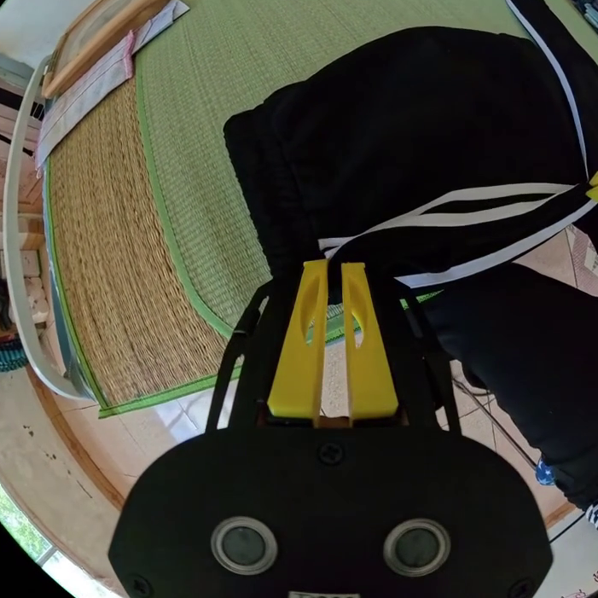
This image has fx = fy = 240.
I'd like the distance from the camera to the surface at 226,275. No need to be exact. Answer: around 28 cm
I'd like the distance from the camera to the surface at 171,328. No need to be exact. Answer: around 32 cm
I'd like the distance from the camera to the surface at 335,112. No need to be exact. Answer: around 20 cm
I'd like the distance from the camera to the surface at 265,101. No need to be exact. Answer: around 22 cm
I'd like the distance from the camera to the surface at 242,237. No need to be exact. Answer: around 28 cm
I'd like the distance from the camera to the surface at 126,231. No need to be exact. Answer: around 31 cm
